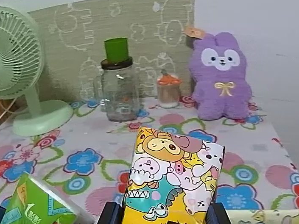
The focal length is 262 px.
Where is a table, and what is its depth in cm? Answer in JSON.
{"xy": [251, 159], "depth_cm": 45.0}
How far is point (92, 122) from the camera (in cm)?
60.2
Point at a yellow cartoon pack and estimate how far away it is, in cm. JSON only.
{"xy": [172, 193], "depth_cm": 11.6}
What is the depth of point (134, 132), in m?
0.551
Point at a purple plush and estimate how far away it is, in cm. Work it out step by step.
Position in the image: (221, 79)
Edge pixels: (191, 78), (246, 72)
Span in pixels = √((246 - 191)² + (78 - 72)²) = 55 px
Physical span ≈ 12.7 cm
Distance = focal length · physical span / span in pixels = 262 · 12.7 / 55 = 60.5 cm
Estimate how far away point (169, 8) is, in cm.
58.5
